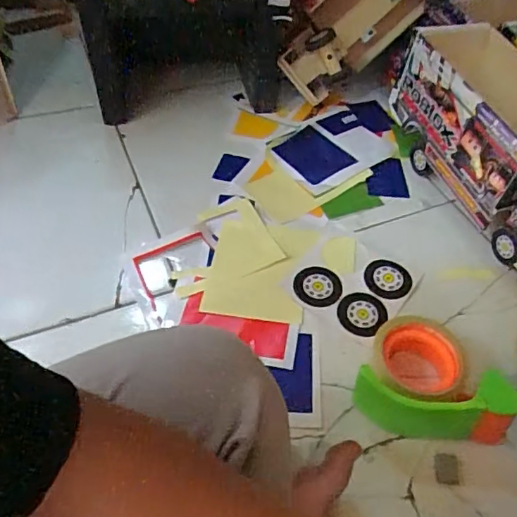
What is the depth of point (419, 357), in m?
0.478
